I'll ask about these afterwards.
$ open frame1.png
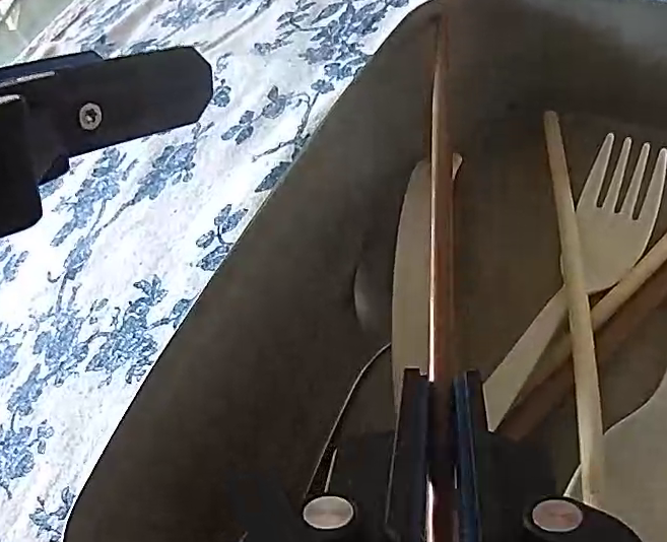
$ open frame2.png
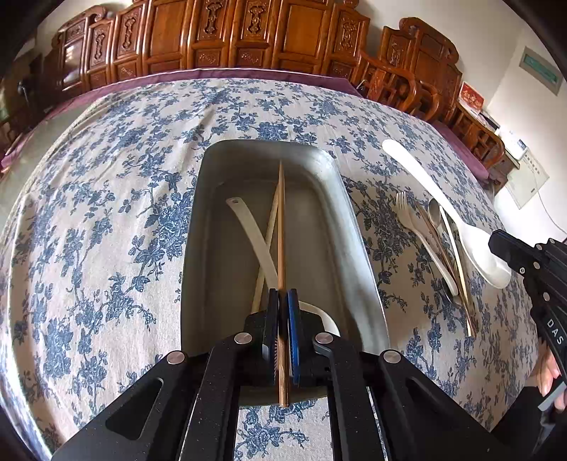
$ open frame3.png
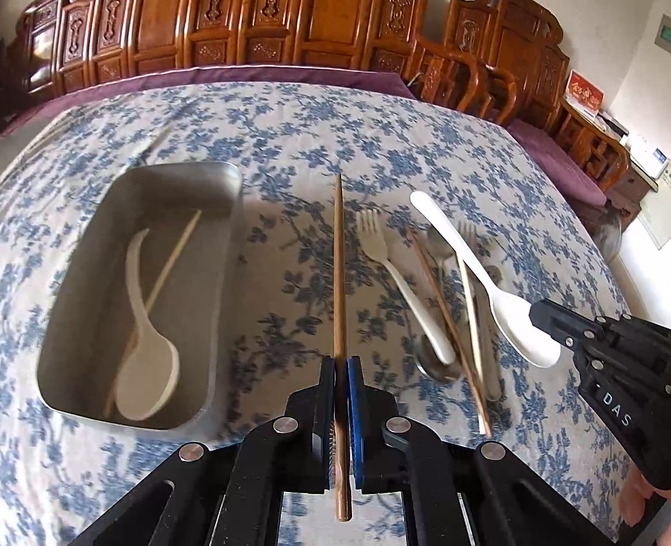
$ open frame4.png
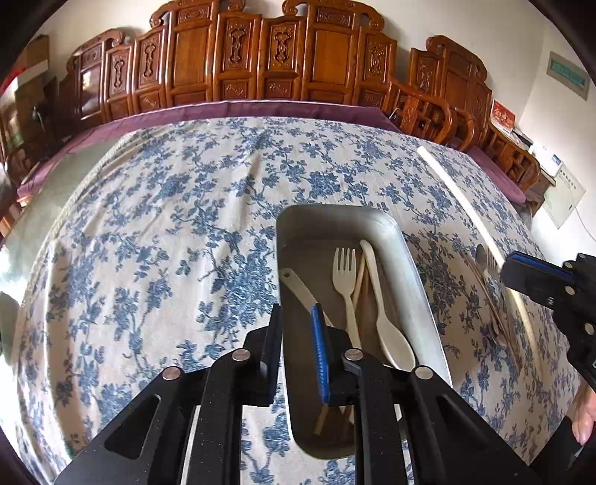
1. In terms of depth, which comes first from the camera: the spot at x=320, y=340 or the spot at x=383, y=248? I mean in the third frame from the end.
spot at x=320, y=340
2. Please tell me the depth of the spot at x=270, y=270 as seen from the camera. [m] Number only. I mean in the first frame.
0.162
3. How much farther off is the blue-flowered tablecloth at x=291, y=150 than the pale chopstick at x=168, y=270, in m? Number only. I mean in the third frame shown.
0.129
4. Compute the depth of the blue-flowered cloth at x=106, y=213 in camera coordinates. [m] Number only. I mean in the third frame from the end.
0.183
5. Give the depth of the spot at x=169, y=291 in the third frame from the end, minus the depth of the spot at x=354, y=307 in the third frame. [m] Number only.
-0.073
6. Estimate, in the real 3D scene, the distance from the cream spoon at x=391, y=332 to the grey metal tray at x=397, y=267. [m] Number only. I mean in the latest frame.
0.065
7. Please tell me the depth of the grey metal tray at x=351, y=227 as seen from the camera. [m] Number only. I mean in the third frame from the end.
0.164
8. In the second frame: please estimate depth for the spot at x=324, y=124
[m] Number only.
0.343
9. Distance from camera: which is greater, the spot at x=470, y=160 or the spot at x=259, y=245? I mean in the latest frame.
spot at x=470, y=160
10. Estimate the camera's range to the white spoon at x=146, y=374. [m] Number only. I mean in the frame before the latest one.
0.151
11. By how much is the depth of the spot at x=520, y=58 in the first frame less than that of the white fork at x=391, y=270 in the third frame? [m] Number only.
0.061
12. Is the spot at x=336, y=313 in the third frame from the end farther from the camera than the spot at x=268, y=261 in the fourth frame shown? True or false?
false
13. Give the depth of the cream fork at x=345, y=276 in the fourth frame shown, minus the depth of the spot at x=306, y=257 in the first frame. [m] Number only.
0.053
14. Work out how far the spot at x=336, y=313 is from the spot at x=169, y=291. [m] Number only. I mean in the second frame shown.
0.141
